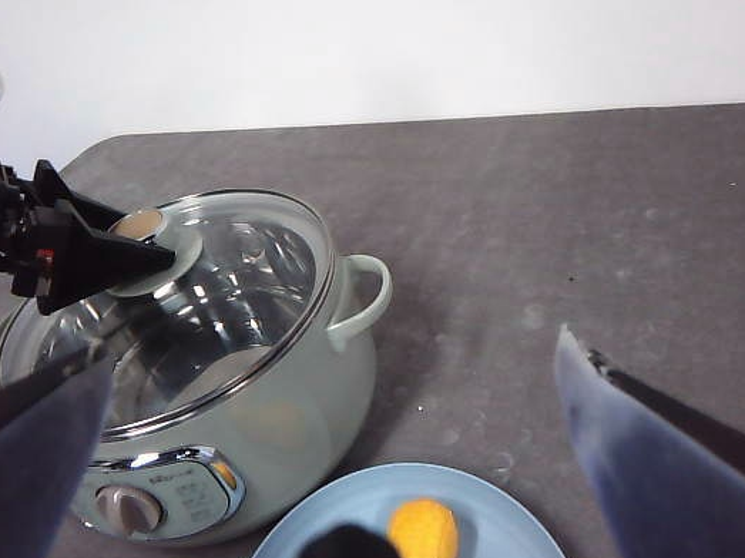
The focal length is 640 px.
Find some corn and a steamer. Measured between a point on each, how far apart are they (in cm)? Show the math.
Corn: at (426, 541), depth ≈ 36.1 cm
Steamer: at (287, 416), depth ≈ 38.7 cm
Gap across the image ≈ 10.2 cm
Depth gap = 38.7 − 36.1 = 2.6 cm
Total distance = √(gap across the image² + depth gap²) = √(10.2² + 2.6²) = 10.5 cm
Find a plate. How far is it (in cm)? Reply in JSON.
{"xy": [520, 523], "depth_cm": 37.9}
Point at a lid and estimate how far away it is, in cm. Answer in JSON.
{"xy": [235, 302], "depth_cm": 53.7}
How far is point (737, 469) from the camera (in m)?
0.084
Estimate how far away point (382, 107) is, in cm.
86.0
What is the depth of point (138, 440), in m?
0.355
